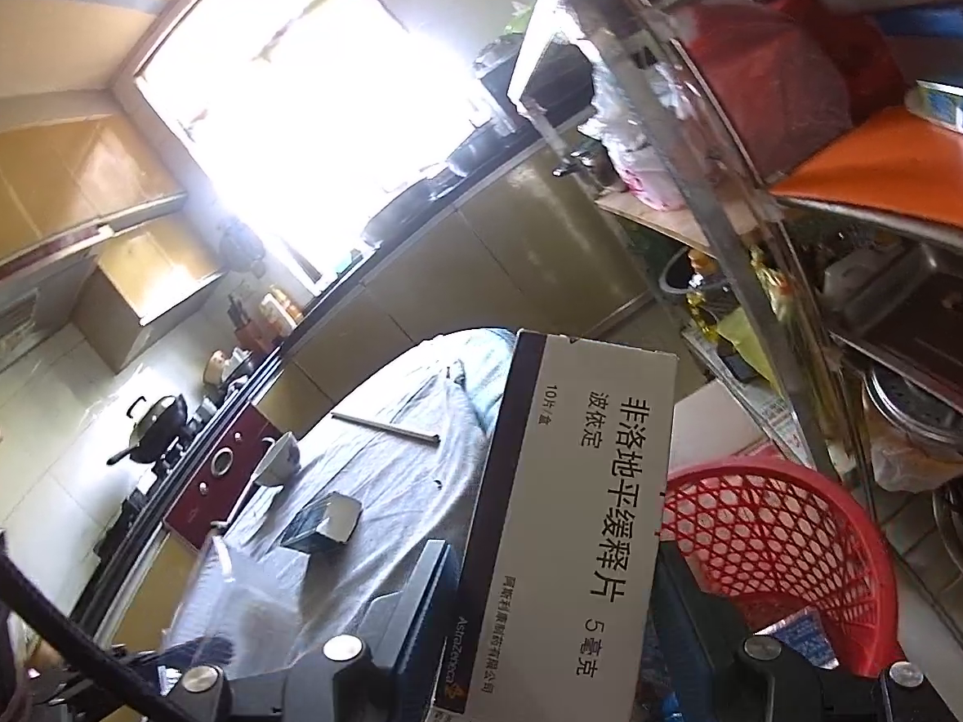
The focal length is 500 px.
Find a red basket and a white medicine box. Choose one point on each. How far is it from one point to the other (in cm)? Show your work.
Red basket: at (800, 539), depth ~ 30.0 cm
White medicine box: at (571, 563), depth ~ 10.7 cm
Difference across the image ~ 17.2 cm
Depth difference = 30.0 - 10.7 = 19.3 cm
Total distance = sqrt(difference across the image**2 + depth difference**2) = sqrt(17.2**2 + 19.3**2) = 25.9 cm
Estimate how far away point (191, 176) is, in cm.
175.6
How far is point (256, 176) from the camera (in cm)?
190.2
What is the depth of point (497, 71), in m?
1.44
